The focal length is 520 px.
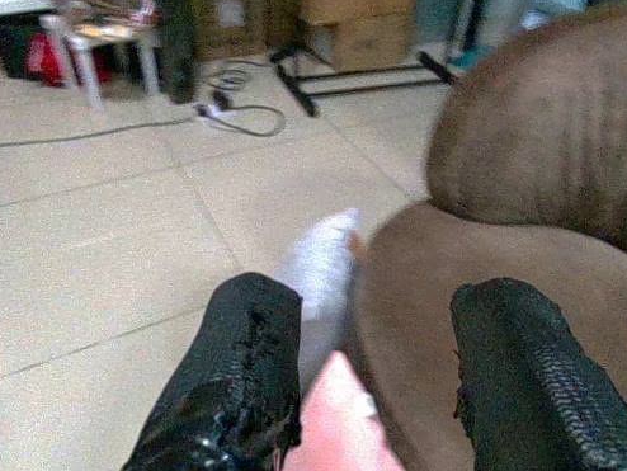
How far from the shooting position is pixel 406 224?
845 millimetres

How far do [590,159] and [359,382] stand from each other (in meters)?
0.499

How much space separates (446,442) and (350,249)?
1.138 ft

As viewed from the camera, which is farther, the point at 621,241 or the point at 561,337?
the point at 621,241

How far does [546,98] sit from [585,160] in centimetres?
12.3

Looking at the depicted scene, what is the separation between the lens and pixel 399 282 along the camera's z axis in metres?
0.731

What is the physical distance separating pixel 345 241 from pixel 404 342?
221 millimetres

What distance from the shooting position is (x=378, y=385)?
64.9cm

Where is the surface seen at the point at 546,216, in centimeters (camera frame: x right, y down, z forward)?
(39.5, -3.2, 85.1)

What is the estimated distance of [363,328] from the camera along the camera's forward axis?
2.335 ft

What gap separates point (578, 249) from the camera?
810mm

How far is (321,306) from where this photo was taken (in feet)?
2.309

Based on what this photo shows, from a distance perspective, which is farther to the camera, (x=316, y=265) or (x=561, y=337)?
(x=316, y=265)

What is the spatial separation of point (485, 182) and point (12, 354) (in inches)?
38.25

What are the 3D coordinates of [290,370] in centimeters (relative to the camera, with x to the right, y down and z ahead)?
(-0.3, 1.9, 7.2)

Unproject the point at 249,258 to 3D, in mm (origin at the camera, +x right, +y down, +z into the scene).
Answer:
(-157, 58, 1281)

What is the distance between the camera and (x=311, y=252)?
0.804 meters

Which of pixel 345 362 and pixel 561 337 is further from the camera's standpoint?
pixel 345 362

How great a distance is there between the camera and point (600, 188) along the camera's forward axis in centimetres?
80.3

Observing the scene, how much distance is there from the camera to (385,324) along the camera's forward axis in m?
0.689

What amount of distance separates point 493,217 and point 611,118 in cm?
22.7
